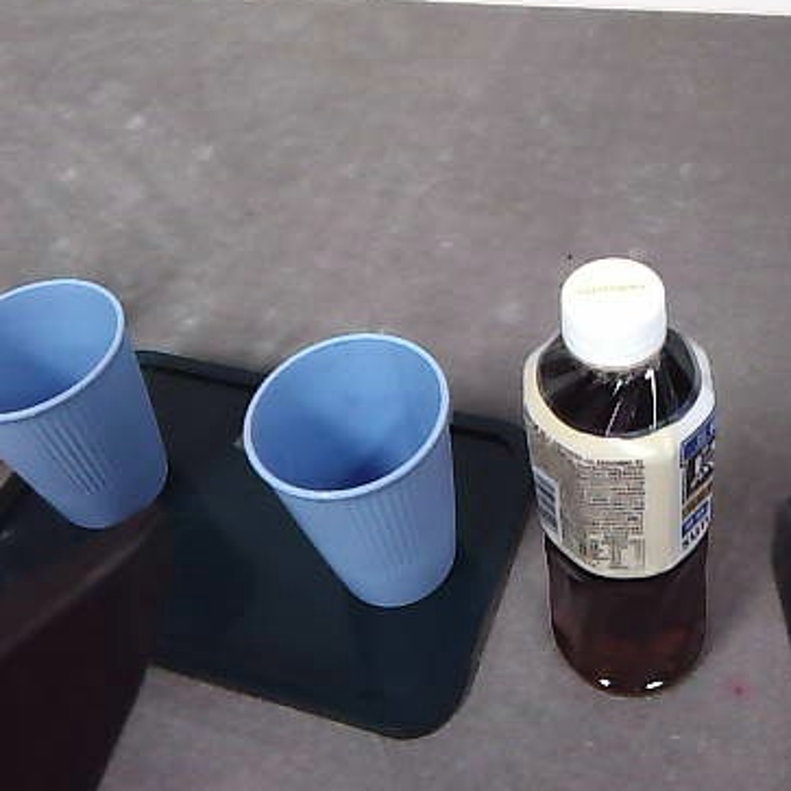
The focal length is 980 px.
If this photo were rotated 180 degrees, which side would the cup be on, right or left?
right

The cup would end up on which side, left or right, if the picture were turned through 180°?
right

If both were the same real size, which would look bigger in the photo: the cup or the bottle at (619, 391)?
the bottle

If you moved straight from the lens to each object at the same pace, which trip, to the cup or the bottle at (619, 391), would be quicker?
the bottle

